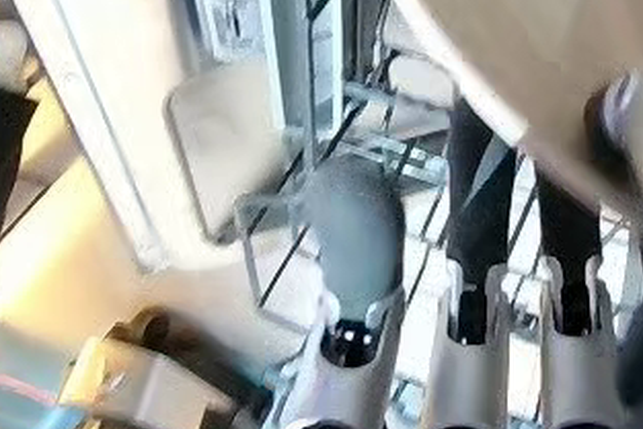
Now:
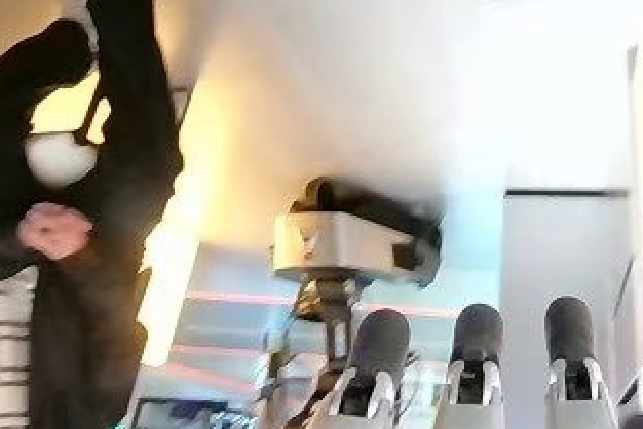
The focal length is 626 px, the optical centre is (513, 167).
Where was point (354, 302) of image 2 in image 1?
out of view
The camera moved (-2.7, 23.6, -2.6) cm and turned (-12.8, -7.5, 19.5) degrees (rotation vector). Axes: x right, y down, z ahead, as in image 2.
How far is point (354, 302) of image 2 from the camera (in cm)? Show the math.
Match in image 1: out of view, so can't triangulate
Estimated depth ~ 224.3 cm
